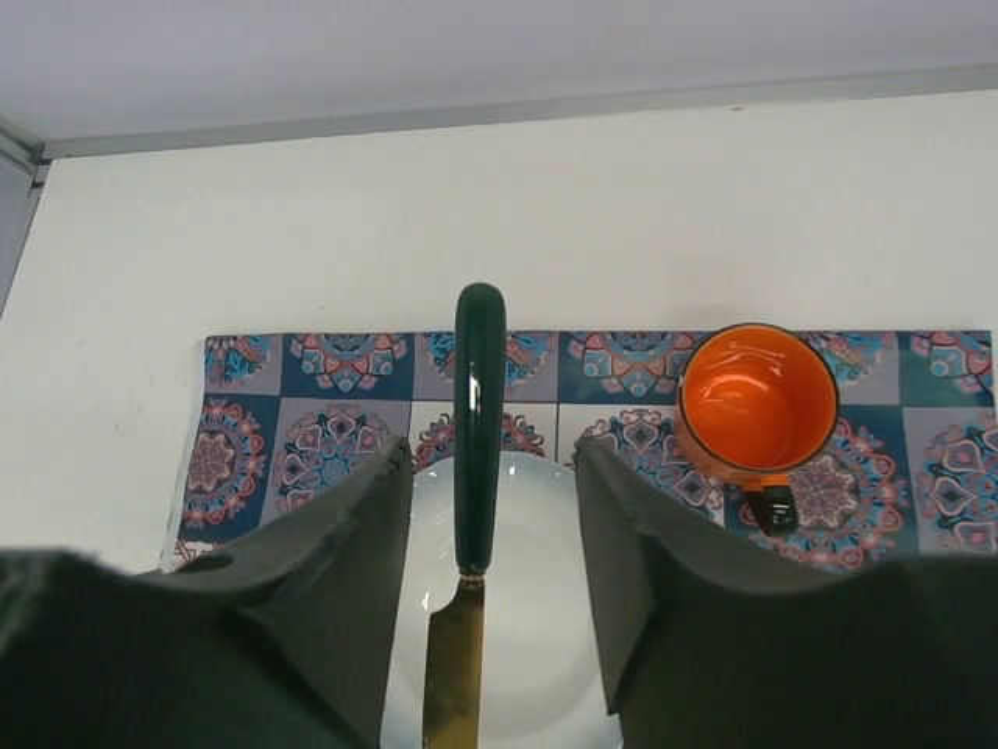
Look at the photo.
Should you shift left or right to be lined up with the plate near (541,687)? right
In the approach direction, what's the distance between the fingertips and the plate in cm? Leave out the unit. 1.3
Give the horizontal offset in the image from the fingertips to the cloth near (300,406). Give it in cm. Leave out the unit. Use signs: + is left. +16.5
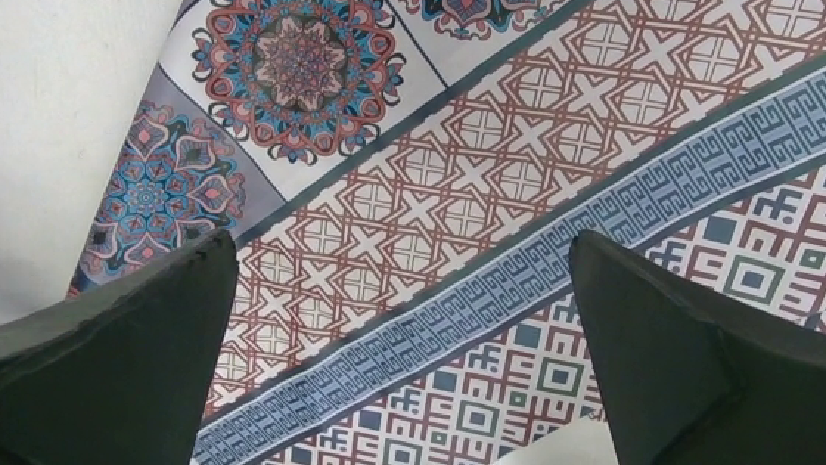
Should you shift left or right to be lined up with the cloth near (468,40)? right
In the approach direction, what's the distance between the fingertips and the cloth in cm? Leave out the unit. 15.1
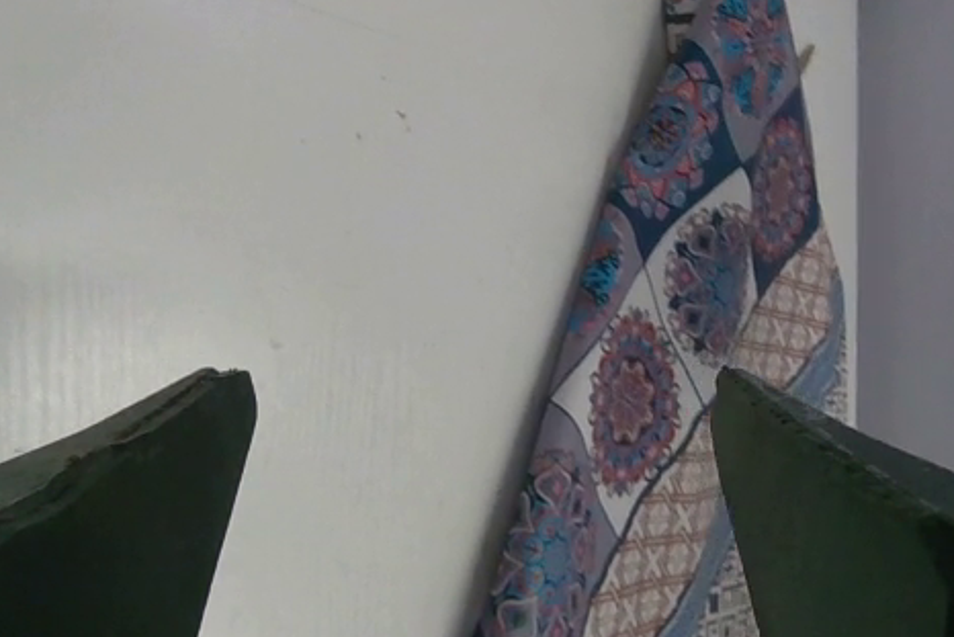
Should you shift left or right to be lined up with the cloth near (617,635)? right
In the approach direction, what's the distance between the fingertips and the cloth in cm? Leave out the unit. 6.5
